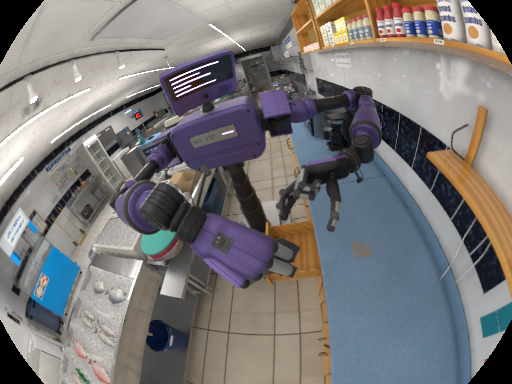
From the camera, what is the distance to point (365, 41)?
1.563 feet

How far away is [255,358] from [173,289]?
0.893m

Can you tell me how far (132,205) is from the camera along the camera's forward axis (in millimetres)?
342

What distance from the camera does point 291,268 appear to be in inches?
14.78

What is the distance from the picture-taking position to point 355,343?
1.317 ft

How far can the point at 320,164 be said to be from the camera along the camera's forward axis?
1.677 feet

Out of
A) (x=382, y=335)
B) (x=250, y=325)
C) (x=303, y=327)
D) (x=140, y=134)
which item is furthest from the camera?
(x=140, y=134)

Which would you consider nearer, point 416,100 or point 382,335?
point 382,335

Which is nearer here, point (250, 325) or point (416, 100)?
point (416, 100)

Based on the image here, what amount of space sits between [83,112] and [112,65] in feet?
6.765

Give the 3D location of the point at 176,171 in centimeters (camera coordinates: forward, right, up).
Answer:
(173.3, -86.6, 22.3)

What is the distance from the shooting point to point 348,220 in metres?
0.845

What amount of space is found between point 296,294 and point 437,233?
115.9 cm

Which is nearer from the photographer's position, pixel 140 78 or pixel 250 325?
pixel 250 325

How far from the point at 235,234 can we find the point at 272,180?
217.8 cm

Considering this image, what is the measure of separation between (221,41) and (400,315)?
16.054 feet

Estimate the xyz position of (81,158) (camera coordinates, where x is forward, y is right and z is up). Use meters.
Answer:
(3.277, -5.380, 1.033)

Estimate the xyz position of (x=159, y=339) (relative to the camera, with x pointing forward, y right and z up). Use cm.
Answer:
(92.4, -83.0, -126.8)

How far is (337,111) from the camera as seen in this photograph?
141.7 centimetres

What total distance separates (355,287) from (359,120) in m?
0.694

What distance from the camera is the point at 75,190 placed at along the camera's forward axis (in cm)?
292.8

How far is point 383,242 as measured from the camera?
0.677 metres

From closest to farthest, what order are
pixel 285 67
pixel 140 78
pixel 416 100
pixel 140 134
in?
pixel 416 100
pixel 140 78
pixel 285 67
pixel 140 134
